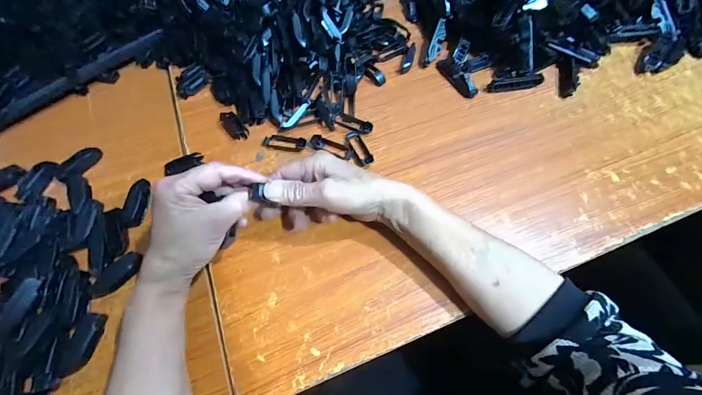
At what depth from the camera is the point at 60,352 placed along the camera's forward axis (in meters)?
0.29

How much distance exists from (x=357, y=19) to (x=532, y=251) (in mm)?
400

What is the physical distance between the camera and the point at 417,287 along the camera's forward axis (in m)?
0.32

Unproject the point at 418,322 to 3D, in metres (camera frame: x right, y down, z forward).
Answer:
(0.068, 0.127, 0.311)

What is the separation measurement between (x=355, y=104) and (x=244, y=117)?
0.496ft

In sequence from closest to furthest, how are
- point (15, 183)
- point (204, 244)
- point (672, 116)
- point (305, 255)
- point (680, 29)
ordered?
point (204, 244) < point (305, 255) < point (15, 183) < point (672, 116) < point (680, 29)

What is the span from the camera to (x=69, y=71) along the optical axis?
442 millimetres

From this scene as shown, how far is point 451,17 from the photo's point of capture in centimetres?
46.0

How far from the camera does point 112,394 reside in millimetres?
243

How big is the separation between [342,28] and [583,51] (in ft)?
1.14

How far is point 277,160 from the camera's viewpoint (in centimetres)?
39.9

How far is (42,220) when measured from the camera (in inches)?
13.74

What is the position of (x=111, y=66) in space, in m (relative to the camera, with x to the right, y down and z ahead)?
(-0.356, -0.195, 0.457)

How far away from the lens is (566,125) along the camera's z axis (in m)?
0.42

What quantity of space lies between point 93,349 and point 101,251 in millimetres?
100

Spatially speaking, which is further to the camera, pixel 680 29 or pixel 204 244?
pixel 680 29

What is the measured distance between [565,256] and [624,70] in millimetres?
333

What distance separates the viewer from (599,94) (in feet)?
1.44

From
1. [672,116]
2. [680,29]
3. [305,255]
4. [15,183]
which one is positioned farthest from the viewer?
[680,29]

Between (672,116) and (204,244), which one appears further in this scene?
(672,116)

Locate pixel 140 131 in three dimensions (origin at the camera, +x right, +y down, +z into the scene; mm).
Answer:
(-290, -90, 423)

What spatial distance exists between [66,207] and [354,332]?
365mm
